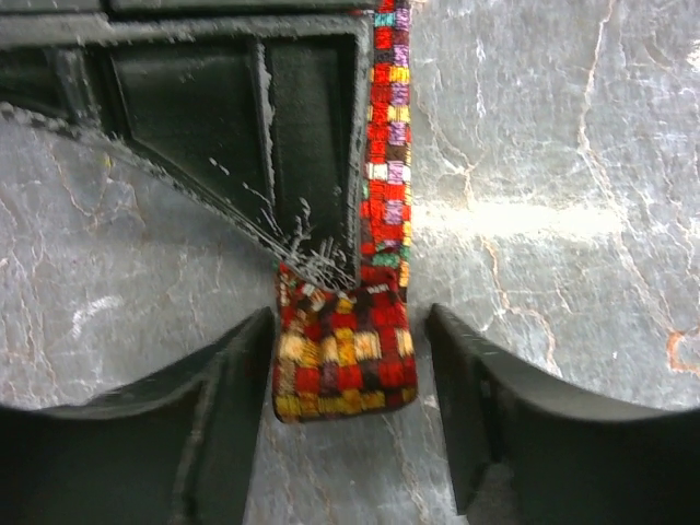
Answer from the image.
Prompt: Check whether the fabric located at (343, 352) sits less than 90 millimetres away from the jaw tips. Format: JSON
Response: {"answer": true}

